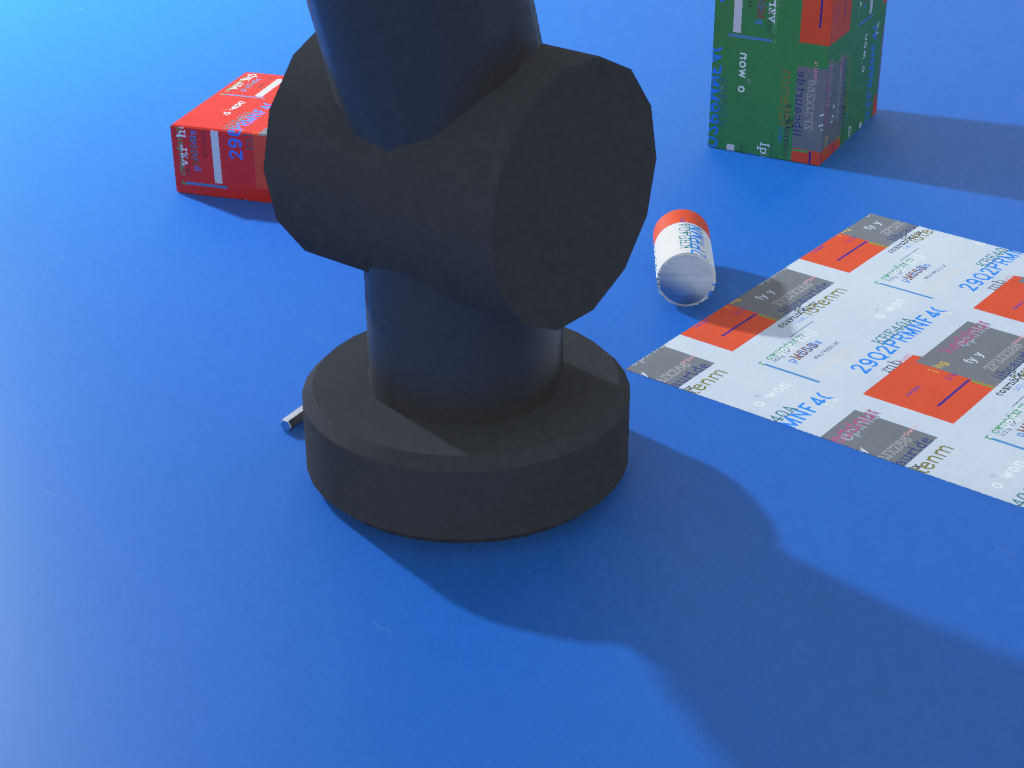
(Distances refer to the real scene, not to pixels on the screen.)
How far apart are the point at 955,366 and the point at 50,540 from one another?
1.198 ft

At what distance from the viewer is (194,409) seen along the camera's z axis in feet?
2.244

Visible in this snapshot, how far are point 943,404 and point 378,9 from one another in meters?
0.294

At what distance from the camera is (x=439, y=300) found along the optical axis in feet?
1.897

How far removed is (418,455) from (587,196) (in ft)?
0.340

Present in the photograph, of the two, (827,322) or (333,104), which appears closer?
(333,104)

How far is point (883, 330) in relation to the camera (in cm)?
74.1

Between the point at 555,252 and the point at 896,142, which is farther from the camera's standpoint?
the point at 896,142

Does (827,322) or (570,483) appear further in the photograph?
(827,322)

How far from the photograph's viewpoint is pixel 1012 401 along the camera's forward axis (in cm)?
68.5

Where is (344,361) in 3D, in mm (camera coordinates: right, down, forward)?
(-62, -8, 643)

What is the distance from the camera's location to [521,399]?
1.978 feet

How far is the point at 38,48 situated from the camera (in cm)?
110.6

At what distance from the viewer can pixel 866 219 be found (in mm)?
849

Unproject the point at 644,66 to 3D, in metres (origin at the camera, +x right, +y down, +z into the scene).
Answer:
(0.082, -0.195, 1.066)

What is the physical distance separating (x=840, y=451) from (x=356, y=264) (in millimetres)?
197

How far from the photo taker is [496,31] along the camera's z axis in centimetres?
53.0
